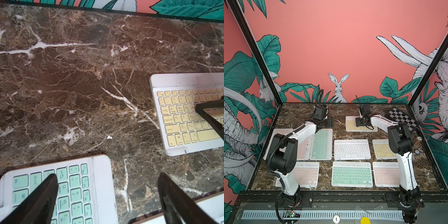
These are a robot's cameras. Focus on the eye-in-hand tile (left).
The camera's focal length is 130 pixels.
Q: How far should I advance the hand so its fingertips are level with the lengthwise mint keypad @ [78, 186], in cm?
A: 5.1 centimeters
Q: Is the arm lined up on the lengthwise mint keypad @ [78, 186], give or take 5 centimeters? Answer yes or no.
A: No
